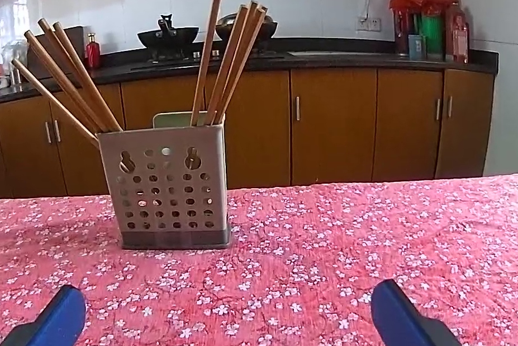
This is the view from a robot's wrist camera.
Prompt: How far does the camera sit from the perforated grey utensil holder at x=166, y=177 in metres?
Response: 0.359 m

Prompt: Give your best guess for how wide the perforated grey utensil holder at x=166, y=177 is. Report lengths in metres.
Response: 0.130 m

